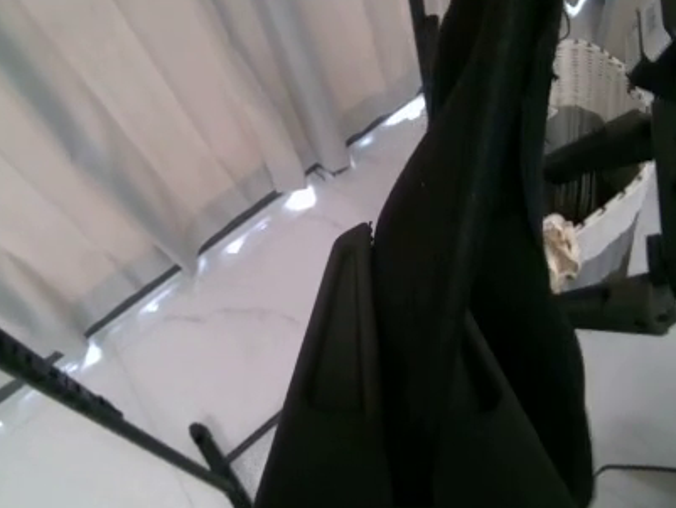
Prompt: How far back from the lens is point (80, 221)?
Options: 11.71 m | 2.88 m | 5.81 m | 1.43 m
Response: 1.43 m

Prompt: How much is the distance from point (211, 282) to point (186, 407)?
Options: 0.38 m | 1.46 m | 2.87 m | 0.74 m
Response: 0.38 m

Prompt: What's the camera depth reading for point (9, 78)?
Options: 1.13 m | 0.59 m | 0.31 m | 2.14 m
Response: 1.13 m

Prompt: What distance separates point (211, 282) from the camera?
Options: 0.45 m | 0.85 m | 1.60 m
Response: 1.60 m

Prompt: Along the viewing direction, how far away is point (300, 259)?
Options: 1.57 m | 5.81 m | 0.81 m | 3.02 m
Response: 1.57 m

